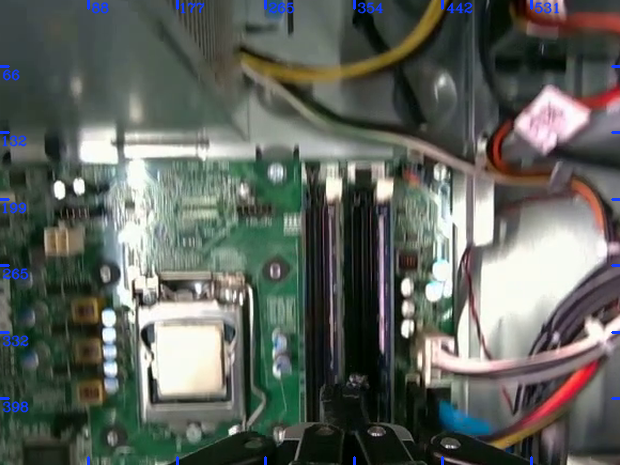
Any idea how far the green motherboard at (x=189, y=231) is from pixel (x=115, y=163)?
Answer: Around 1.7 in.
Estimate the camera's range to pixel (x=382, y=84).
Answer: The depth is 7.8 in.
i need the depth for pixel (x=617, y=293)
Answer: Roughly 5.4 in.
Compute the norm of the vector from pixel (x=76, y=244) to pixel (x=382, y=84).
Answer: It's about 6.1 in.
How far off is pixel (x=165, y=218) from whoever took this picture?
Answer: 7.4 in.
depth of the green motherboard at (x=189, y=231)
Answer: That's 7.4 in.
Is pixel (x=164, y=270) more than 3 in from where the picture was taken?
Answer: Yep.
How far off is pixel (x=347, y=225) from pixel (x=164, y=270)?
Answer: approx 3.3 in
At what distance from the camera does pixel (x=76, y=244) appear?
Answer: The depth is 7.3 in.
